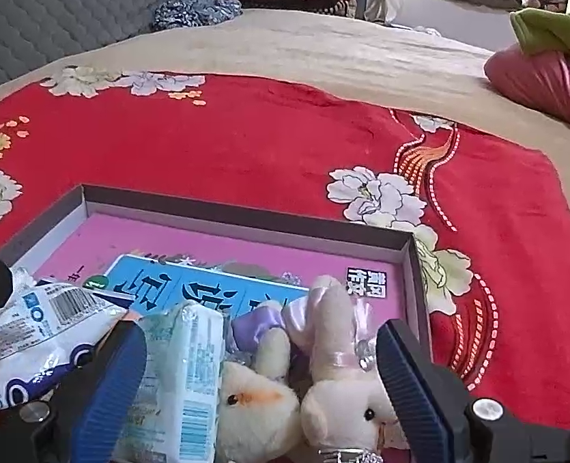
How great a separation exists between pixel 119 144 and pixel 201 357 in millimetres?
372

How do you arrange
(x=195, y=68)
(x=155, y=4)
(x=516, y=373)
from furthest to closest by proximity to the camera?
(x=155, y=4) > (x=195, y=68) > (x=516, y=373)

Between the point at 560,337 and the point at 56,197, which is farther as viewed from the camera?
the point at 56,197

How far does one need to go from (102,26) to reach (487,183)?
1.037 meters

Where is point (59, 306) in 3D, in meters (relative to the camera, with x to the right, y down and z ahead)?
(-0.119, 0.041, 0.197)

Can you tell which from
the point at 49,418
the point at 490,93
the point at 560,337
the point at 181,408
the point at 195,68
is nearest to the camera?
the point at 49,418

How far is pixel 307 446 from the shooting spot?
0.163 m

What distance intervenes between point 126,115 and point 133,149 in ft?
0.329

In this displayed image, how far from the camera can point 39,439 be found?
0.065 meters

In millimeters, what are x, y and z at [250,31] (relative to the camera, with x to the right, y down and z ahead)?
(-97, -592, 1142)

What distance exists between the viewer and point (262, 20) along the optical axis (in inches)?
53.63

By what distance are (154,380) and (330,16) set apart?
1715 millimetres

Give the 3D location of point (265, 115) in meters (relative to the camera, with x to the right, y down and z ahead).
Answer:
(-0.025, -0.155, 0.549)

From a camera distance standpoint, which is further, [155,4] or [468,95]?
[155,4]

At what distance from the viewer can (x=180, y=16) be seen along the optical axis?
4.019 feet

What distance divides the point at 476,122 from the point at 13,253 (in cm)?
71.9

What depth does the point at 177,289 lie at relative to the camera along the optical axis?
0.983 ft

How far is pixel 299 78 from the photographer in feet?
2.491

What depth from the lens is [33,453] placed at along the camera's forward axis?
2.36 inches

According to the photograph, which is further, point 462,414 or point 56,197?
point 56,197

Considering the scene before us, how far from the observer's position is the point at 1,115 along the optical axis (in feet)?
1.643

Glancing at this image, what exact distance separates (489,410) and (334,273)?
25.2cm

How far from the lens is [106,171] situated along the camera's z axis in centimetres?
42.5
